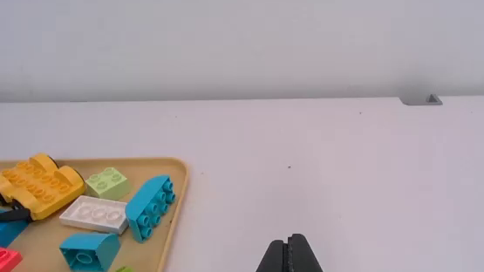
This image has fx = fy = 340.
Q: In the camera image, is the blue block located at (150, 203) up or down from the tan tray located at (37, 244)?
A: Up.
Q: Would a 8 cm gap between the fingers be too small for the light green block located at (109, 185)?
A: Nope.
Q: To bring the tan tray located at (37, 244) over to the light green block located at (109, 185), does the robot need to move it down or up in the image?
A: Up.
